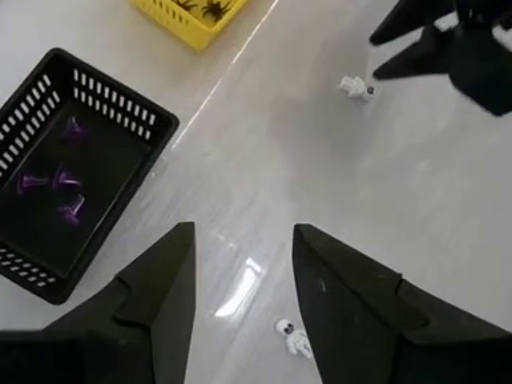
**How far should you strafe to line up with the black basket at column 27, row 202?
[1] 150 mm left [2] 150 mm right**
[1] 150 mm left

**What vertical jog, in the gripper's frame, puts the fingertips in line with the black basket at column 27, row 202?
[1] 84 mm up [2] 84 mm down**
[2] 84 mm down

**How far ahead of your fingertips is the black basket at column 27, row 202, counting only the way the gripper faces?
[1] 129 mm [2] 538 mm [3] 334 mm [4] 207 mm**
[4] 207 mm

